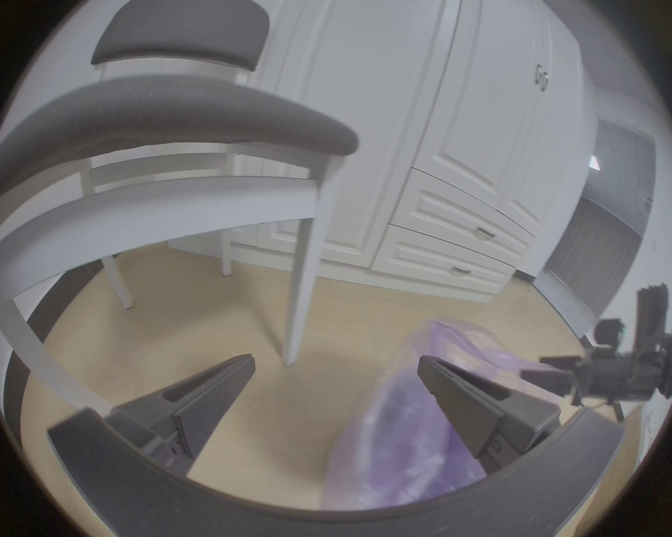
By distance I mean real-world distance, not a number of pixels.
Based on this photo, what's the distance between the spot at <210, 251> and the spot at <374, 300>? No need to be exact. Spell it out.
six hundred thirty-eight millimetres
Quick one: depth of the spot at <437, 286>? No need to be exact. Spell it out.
seven hundred thirty-five millimetres
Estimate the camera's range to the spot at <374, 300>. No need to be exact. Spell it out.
six hundred fifty-three millimetres
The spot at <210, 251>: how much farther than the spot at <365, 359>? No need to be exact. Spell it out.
one hundred forty-seven millimetres
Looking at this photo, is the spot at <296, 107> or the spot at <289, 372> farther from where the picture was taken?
the spot at <289, 372>
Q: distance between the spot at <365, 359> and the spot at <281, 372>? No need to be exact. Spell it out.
two hundred fifteen millimetres
